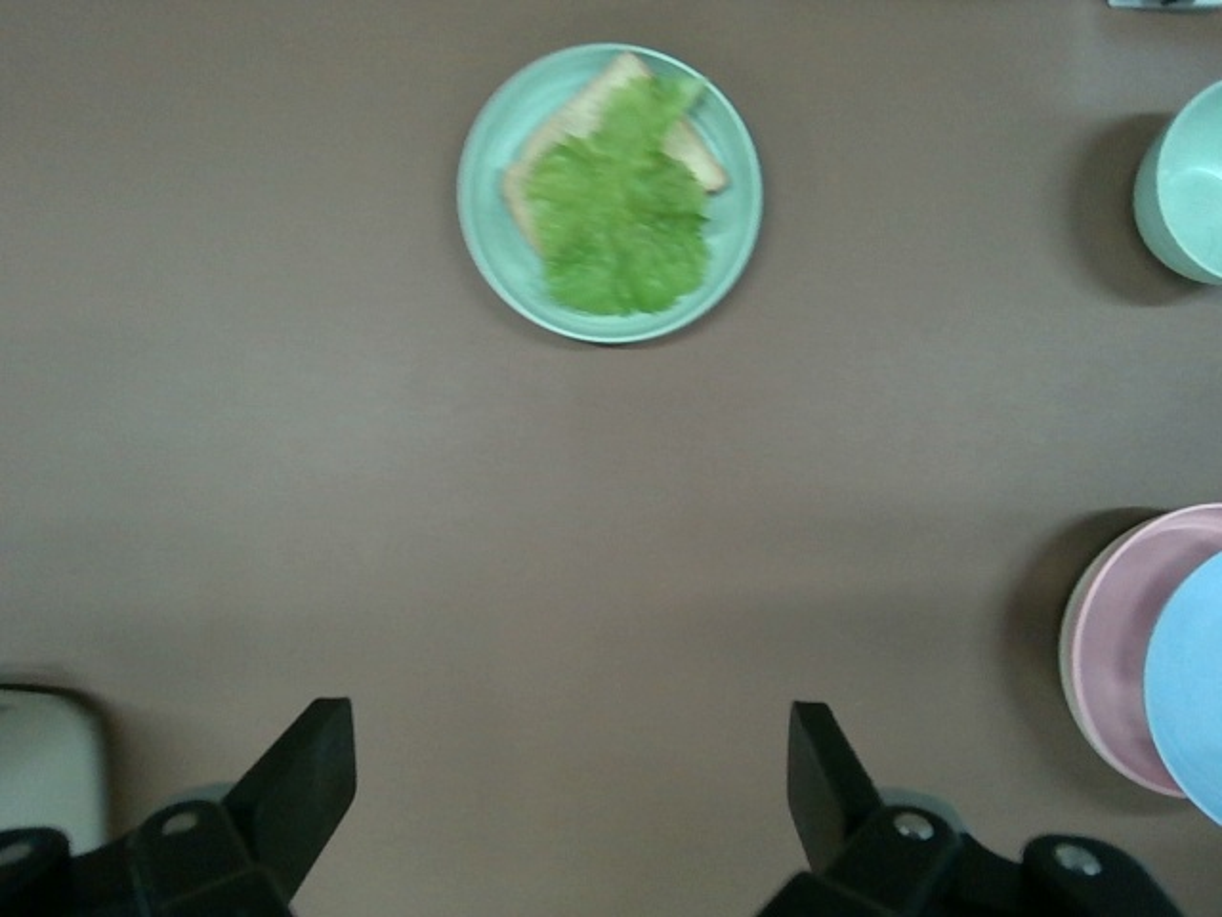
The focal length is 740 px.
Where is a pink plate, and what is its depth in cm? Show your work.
Location: (1117, 600)
Opposite edges: (1113, 767), (1152, 520)
Apparent size = √((1152 − 1113)² + (767 − 520)²) = 250 px
True size ≈ 16.4 cm
Depth = focal length × true size / apparent size = 740 × 16.4 / 250 = 48.5 cm
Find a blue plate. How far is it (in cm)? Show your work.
Location: (527, 100)
Opposite edges: (459, 193), (760, 193)
Apparent size = 760 − 459 = 301 px
True size ≈ 20.3 cm
Depth = focal length × true size / apparent size = 740 × 20.3 / 301 = 49.9 cm
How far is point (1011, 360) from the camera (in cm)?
51.8
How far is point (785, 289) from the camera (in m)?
0.516
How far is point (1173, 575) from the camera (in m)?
0.485
